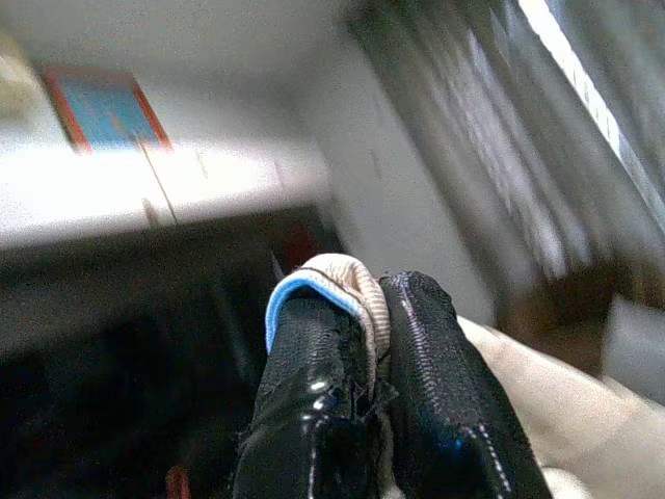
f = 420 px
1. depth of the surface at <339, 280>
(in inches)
roughly 2.9 in
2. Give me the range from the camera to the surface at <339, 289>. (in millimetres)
roughly 72 mm
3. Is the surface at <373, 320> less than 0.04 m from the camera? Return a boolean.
false
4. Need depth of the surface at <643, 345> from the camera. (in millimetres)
roughly 925 mm
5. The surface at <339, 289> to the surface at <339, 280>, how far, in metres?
roughly 0.002 m
